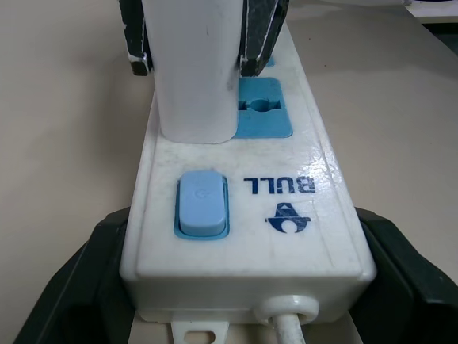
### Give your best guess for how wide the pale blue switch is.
11 mm

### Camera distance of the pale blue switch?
74 mm

